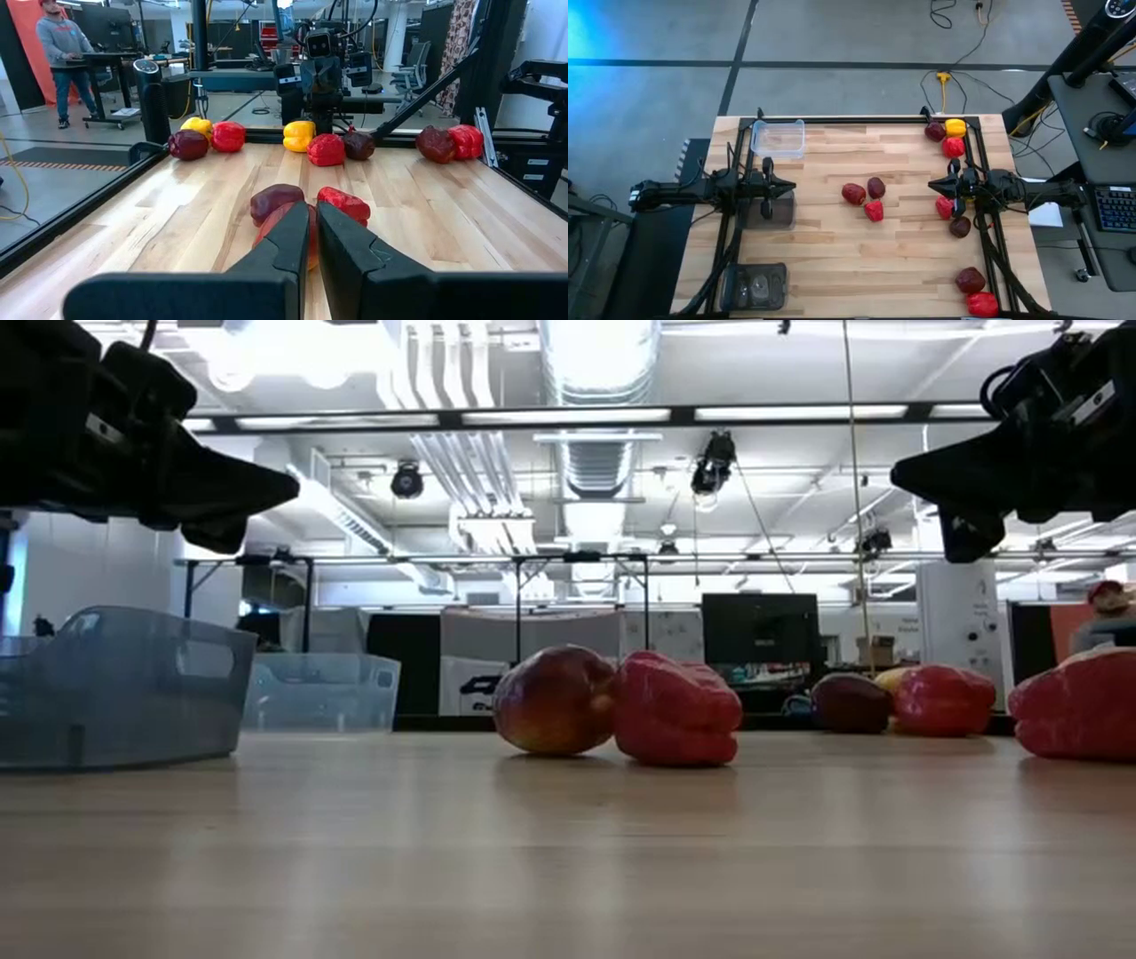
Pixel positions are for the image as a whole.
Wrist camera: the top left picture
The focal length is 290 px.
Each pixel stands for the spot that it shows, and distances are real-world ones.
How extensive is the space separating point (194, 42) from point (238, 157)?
0.605m

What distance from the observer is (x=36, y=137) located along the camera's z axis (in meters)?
3.182

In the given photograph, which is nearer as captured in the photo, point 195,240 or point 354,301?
point 354,301

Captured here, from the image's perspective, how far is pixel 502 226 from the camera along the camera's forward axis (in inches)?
16.18

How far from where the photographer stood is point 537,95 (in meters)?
0.646

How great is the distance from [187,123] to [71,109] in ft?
15.292

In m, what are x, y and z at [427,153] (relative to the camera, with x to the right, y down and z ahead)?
(0.318, -0.022, 0.646)

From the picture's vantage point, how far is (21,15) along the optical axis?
3.671 metres

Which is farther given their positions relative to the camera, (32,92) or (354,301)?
(32,92)

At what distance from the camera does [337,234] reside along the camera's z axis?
7.6 centimetres

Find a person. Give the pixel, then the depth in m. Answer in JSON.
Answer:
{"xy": [65, 53], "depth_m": 3.048}

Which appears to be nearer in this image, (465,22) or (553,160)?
(553,160)

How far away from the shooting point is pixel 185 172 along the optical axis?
587 millimetres

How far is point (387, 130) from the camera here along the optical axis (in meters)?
0.736

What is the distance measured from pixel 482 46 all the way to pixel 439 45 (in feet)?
13.768

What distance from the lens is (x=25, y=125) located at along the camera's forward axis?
357.0 cm

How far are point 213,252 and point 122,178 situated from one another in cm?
28.0

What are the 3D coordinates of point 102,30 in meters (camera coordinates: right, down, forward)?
(-2.098, -1.508, 3.242)
